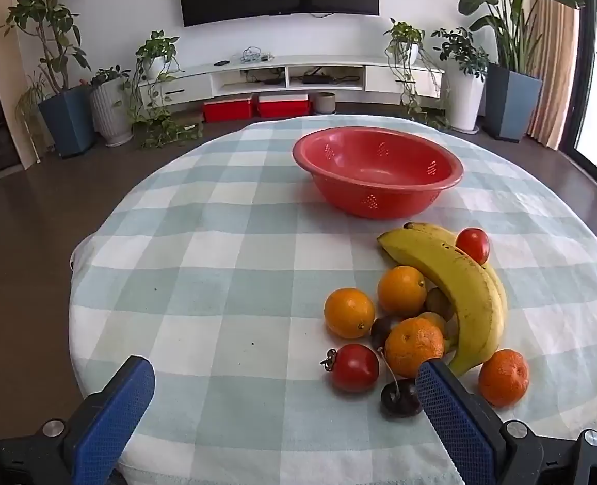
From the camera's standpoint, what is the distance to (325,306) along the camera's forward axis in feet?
0.788

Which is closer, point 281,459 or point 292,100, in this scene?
point 281,459

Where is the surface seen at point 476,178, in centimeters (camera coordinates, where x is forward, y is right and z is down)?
(44.0, 27.7, -10.4)

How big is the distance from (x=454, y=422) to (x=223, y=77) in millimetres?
2413

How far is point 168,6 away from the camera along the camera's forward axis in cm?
168.0

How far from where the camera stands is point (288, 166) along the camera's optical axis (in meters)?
0.461

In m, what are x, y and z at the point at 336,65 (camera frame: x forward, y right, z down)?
(1.824, 0.249, -1.138)

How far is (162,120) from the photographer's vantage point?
195.8 centimetres

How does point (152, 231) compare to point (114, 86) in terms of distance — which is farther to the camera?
point (114, 86)

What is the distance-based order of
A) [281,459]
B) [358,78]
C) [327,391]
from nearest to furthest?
1. [281,459]
2. [327,391]
3. [358,78]

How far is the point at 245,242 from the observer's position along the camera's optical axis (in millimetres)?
327

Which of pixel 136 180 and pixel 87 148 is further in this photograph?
pixel 87 148

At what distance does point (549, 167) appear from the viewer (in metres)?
1.667

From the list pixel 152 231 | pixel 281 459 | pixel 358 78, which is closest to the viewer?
pixel 281 459

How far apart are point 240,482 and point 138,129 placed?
252.3cm

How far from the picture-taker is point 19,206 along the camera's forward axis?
1.573 metres

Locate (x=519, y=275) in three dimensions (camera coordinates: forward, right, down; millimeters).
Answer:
(276, 232, 29)

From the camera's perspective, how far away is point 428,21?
1.761 metres

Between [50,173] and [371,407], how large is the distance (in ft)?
8.781

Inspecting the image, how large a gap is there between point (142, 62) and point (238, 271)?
220.9 centimetres

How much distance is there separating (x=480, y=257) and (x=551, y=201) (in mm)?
311

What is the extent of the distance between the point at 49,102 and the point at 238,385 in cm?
264.2

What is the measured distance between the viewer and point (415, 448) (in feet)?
0.527
